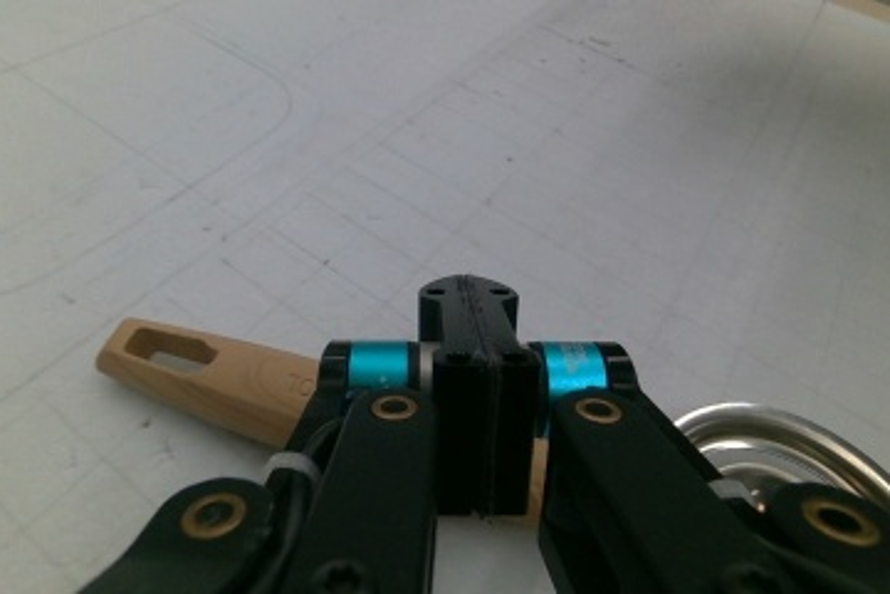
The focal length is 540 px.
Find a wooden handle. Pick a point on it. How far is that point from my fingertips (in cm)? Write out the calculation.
Where the fingertips would meet: pixel (456, 332), depth ≈ 11.4 cm
Wooden handle: pixel (241, 384), depth ≈ 12.4 cm
Ahead = object depth - fingertip depth = 12.4 - 11.4 = 1.0 cm
Right of the fingertips ≈ -4.9 cm
Down from the fingertips ≈ 1.3 cm
Distance = sqrt(ahead^2 + right^2 + down^2) = sqrt(1.0^2 + (-4.9)^2 + 1.3^2) = 5.2 cm
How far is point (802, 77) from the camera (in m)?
0.285
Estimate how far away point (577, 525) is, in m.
0.064
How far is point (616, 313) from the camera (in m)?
0.171
